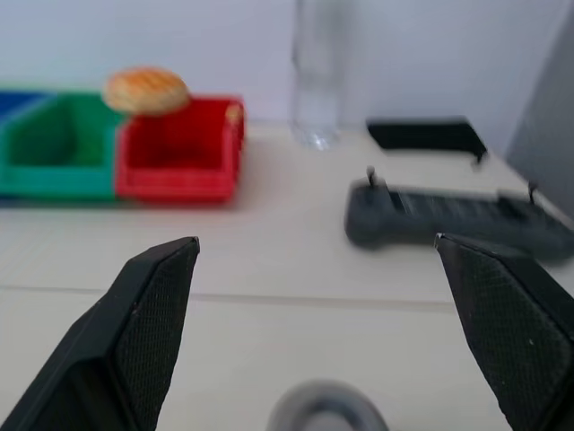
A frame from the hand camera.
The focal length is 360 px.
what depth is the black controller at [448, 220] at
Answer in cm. 34.8 cm.
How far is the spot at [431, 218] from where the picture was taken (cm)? 34.7 cm.
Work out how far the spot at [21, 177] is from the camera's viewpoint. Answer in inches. 14.6 in.
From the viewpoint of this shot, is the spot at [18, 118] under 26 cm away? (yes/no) No.
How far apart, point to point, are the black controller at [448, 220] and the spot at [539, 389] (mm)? 310 mm.
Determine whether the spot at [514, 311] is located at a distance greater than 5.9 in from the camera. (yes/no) No.
